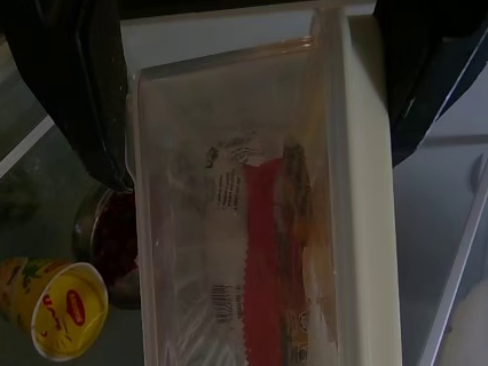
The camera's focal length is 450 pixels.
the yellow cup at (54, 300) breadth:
3.3 in
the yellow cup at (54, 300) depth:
18.0 in
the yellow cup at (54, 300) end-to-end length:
4.7 in
